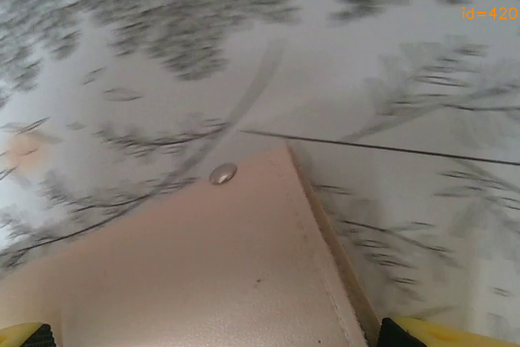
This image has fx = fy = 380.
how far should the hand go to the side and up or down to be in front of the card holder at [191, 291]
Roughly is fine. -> left 6 mm, then up 10 mm
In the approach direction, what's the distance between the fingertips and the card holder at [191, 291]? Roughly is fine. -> 5 mm
